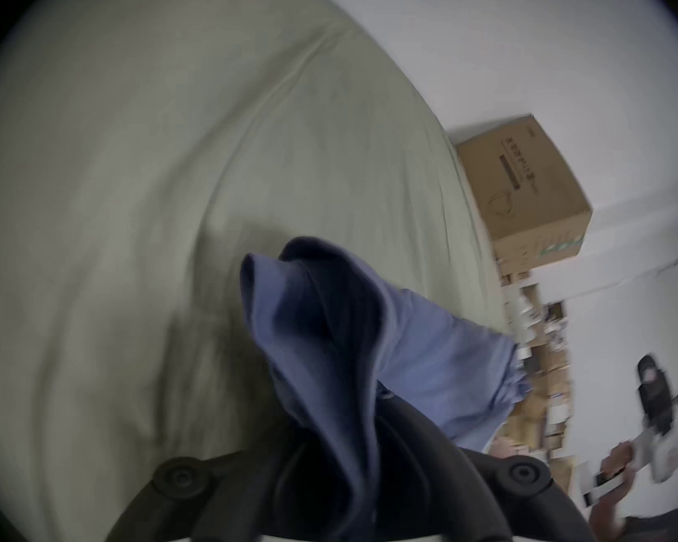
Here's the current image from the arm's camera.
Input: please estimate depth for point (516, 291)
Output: 31.2 inches from the camera.
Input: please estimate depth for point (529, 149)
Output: 30.6 inches from the camera.
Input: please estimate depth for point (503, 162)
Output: 34.2 inches from the camera.
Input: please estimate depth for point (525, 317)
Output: 28.6 inches from the camera.
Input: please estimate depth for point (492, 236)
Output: 33.2 inches from the camera.
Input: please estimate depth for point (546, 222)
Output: 26.7 inches from the camera.
